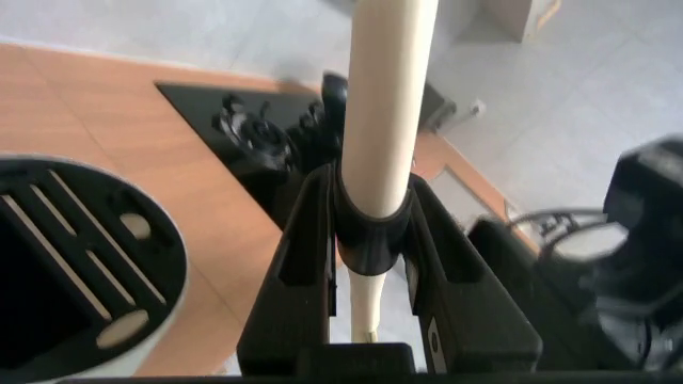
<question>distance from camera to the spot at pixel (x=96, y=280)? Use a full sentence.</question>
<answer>The photo places the spot at pixel (x=96, y=280) at a depth of 19.1 centimeters.</answer>
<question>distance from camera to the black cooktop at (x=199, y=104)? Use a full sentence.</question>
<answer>The photo places the black cooktop at (x=199, y=104) at a depth of 68.4 centimeters.</answer>
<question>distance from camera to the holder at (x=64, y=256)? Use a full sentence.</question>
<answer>The photo places the holder at (x=64, y=256) at a depth of 18.5 centimeters.</answer>
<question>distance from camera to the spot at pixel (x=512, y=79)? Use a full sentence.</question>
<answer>The photo places the spot at pixel (x=512, y=79) at a depth of 139.3 centimeters.</answer>
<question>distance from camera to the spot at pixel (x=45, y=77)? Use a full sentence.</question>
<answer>The photo places the spot at pixel (x=45, y=77) at a depth of 48.3 centimeters.</answer>
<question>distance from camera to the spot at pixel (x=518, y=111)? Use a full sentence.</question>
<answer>The photo places the spot at pixel (x=518, y=111) at a depth of 140.6 centimeters.</answer>
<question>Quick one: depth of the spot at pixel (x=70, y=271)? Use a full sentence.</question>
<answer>The spot at pixel (x=70, y=271) is at a depth of 18.4 centimeters.</answer>
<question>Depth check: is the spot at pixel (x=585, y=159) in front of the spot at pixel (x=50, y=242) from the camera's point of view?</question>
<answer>no</answer>
